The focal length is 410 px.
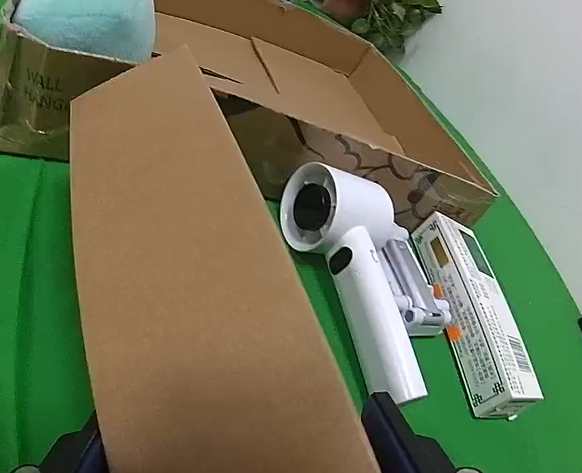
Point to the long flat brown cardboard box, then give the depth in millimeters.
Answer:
(203, 332), 94 millimeters

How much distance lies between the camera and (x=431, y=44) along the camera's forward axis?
3.331 feet

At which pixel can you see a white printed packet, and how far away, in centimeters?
(473, 310), 28.3 centimeters

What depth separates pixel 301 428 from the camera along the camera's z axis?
79 mm

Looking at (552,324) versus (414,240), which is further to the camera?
(552,324)

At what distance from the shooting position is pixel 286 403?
8.2cm

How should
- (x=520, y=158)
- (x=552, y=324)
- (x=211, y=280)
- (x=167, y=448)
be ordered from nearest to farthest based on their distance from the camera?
(x=167, y=448)
(x=211, y=280)
(x=552, y=324)
(x=520, y=158)

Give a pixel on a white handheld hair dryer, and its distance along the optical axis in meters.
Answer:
(347, 251), 0.241 meters

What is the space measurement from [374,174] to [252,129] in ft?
0.341

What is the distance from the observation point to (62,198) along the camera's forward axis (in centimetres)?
19.2

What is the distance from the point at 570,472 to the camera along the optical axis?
27.9 centimetres

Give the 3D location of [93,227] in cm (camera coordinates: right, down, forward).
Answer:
(-6.1, -0.4, 11.6)

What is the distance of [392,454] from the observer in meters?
0.083

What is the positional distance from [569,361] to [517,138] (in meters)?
0.547

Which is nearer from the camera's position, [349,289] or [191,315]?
[191,315]

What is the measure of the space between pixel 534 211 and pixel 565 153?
5.80 inches

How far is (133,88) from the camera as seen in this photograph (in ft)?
0.509

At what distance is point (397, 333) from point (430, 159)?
0.293m

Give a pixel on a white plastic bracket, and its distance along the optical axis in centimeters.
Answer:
(409,286), 27.3 centimeters

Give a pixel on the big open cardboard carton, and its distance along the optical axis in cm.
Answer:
[382,120], 52.5 cm

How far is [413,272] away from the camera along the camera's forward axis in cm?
28.3

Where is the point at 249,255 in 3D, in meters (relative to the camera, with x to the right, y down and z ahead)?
(-0.011, 0.005, 0.104)
